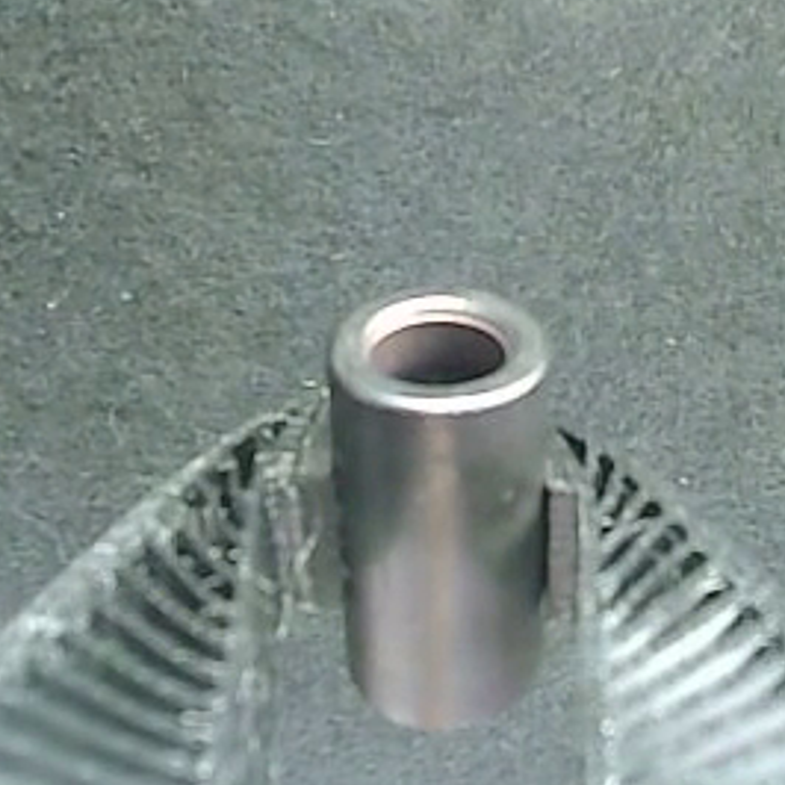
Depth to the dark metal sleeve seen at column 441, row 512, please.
4.4 in
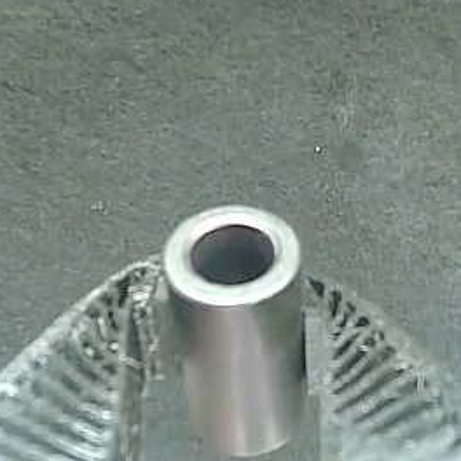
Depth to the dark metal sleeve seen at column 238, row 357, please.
4.6 in
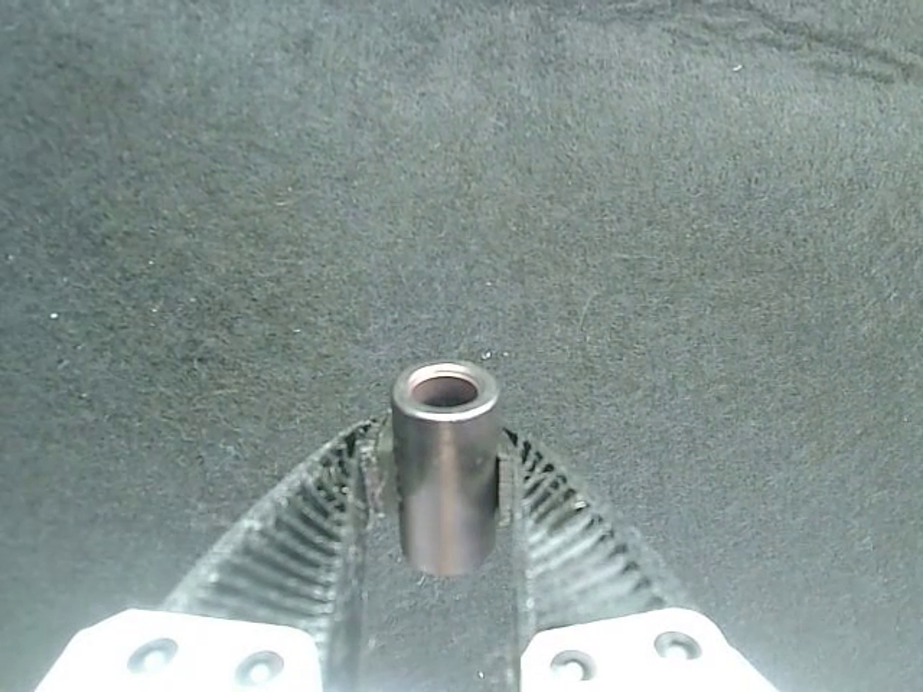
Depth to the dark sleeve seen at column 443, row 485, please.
4.5 in
